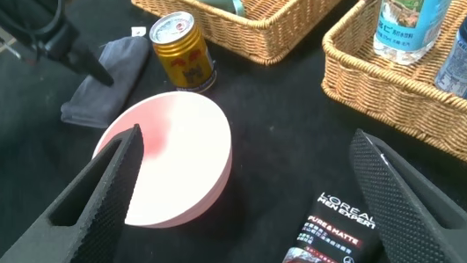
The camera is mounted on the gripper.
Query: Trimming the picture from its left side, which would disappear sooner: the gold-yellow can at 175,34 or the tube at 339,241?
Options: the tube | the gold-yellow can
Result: the gold-yellow can
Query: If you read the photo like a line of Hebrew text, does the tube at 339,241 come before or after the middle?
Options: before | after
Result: before
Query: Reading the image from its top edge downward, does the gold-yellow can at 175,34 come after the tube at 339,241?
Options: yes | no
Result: no
